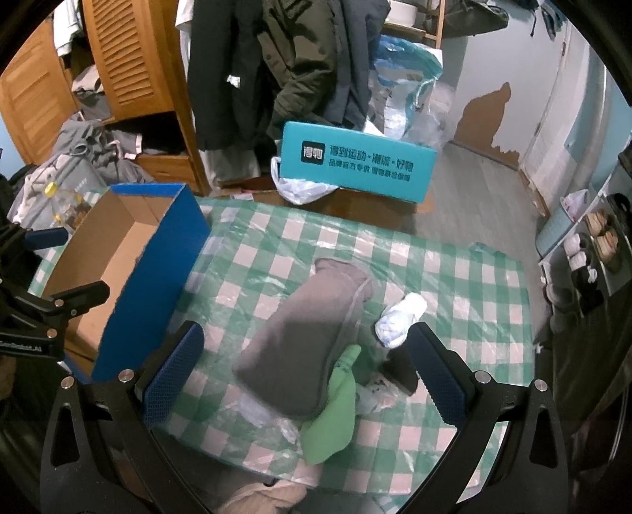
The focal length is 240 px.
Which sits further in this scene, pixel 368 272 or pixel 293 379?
pixel 368 272

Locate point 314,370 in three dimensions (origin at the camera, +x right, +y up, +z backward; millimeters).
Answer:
(10, -129, -253)

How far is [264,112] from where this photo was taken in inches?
22.00

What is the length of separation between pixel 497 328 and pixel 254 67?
0.734 metres

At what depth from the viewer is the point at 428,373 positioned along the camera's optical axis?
0.080 meters

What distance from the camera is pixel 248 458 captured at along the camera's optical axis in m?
0.211

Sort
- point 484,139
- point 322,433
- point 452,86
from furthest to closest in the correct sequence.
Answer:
point 484,139, point 452,86, point 322,433

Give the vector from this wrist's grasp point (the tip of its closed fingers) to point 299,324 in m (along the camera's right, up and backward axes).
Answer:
(-0.009, -0.041, -0.139)

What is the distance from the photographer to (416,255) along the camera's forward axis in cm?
37.5

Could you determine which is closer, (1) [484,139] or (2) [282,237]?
(2) [282,237]

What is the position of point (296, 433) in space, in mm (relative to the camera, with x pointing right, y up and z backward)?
(-11, -205, -227)

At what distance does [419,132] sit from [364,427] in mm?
577

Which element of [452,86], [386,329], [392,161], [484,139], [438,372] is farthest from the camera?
[484,139]

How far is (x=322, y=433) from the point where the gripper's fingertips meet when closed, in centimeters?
15.9

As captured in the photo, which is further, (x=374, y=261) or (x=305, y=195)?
(x=305, y=195)

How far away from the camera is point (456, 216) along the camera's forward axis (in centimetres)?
93.3

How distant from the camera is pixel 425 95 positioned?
371mm

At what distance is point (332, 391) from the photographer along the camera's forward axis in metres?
0.237

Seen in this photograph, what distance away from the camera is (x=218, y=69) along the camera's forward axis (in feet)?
1.458

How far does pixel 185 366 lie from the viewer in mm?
84

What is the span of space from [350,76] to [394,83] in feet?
0.320

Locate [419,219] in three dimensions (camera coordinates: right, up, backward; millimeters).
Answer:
(467, 150, -922)

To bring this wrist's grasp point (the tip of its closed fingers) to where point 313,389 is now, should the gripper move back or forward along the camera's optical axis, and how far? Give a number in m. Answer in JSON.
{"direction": "forward", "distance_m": 0.109}

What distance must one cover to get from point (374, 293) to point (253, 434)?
263mm

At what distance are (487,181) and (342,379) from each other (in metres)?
1.458

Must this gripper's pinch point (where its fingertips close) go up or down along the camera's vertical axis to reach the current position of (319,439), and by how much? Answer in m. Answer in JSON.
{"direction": "down", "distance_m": 0.148}

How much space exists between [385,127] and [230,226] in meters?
0.399
